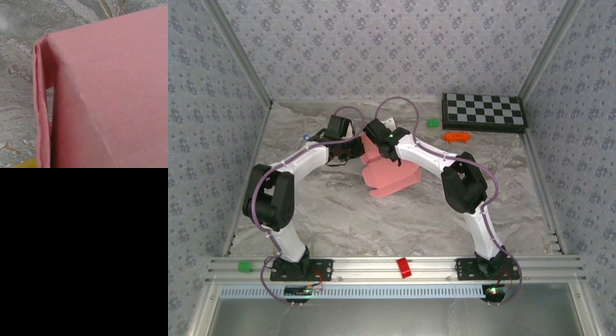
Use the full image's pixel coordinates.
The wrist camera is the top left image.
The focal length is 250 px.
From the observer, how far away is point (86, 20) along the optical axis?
0.205 m

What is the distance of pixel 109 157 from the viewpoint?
6.5 centimetres

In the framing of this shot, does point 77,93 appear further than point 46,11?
No

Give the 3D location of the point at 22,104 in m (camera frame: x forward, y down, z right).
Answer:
(0.176, 0.014, -0.044)

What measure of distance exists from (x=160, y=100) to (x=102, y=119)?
0.019 metres

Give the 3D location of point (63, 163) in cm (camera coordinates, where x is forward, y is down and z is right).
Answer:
(7.3, 2.3, -0.6)

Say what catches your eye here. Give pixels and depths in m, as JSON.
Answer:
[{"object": "box", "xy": [148, 89], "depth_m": 0.078}]

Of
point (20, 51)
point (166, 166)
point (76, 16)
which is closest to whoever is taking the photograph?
point (166, 166)

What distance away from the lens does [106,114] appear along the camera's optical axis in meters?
0.071

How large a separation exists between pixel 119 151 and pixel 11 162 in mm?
127

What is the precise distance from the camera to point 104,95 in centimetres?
7.5

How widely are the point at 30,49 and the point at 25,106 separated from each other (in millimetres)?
42

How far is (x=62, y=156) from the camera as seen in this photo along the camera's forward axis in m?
0.075

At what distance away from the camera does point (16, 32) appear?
0.568ft

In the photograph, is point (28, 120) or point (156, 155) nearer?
point (156, 155)

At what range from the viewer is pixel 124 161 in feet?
0.211

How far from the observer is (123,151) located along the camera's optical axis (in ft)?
0.215
